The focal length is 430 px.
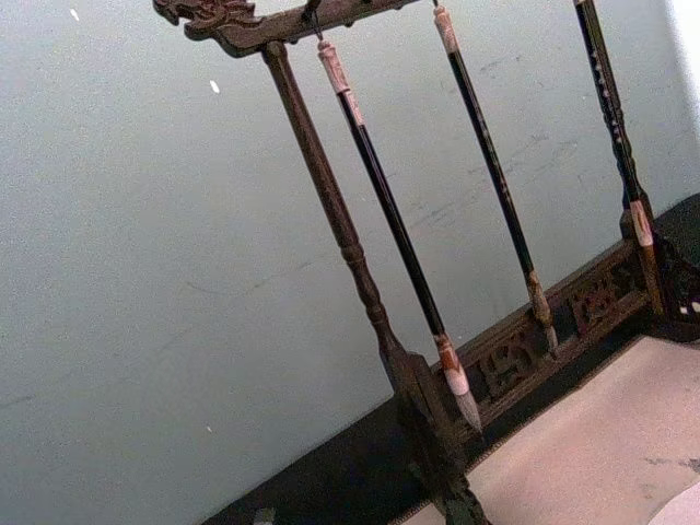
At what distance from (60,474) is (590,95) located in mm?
796

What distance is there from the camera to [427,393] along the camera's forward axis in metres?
0.305

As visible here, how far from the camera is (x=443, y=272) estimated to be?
1.835ft

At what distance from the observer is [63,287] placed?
41.1 centimetres

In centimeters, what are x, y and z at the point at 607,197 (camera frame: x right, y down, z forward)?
(38.0, -8.7, 63.6)

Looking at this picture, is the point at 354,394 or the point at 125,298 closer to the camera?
the point at 125,298

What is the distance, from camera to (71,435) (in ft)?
1.394

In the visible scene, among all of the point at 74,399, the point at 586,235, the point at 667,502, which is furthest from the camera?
the point at 586,235

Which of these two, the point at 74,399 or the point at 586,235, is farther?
the point at 586,235

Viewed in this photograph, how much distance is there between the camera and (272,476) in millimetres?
497

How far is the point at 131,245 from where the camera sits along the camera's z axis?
43.1 centimetres

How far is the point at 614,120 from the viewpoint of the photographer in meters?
0.347

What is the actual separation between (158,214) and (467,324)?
1.321 ft

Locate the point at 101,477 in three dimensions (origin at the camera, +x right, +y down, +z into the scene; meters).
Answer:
(-0.259, 0.229, 0.440)

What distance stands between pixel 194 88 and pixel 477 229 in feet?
1.240

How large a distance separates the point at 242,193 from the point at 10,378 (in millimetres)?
281

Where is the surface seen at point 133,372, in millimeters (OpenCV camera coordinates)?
(-223, 119, 437)

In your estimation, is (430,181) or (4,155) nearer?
(4,155)

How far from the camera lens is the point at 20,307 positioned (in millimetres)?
400

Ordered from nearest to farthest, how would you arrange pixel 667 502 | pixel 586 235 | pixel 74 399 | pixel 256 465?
pixel 667 502
pixel 74 399
pixel 256 465
pixel 586 235

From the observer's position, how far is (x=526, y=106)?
1.882 feet

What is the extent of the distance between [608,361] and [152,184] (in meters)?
0.542
